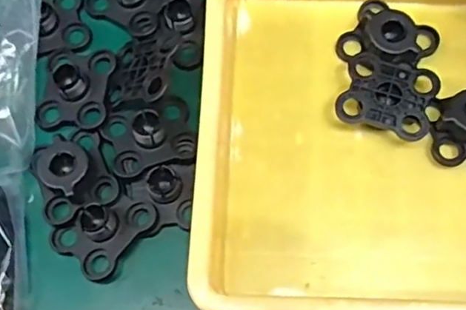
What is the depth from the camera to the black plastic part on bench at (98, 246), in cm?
35.6
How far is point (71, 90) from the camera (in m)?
0.372
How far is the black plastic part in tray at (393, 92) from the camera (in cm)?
37.5
